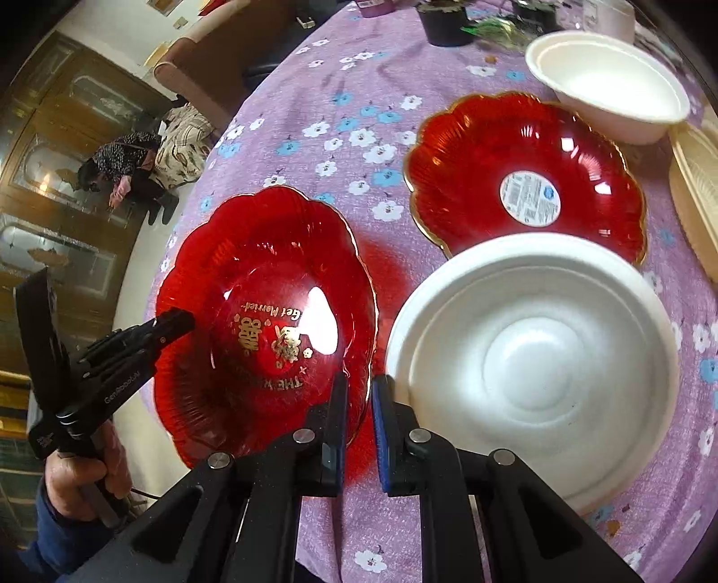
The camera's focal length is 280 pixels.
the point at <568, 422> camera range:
10 cm
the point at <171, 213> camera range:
181 cm
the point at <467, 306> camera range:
10 cm
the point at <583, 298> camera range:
8 cm
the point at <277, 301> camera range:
19 cm
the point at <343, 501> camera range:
15 cm
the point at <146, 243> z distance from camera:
197 cm
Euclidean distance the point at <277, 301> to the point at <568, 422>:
20 cm
